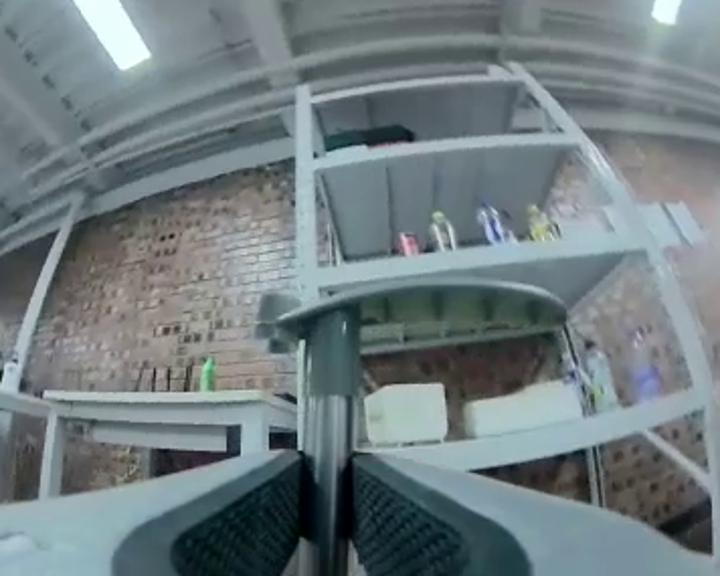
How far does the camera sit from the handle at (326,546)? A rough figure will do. 9 cm, roughly.
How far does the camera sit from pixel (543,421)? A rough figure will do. 61 cm, roughly.
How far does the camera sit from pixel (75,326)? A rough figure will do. 147 cm, roughly.
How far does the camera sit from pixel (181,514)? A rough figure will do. 5 cm, roughly.
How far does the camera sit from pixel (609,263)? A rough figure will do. 77 cm, roughly.
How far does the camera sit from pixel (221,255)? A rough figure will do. 160 cm, roughly.
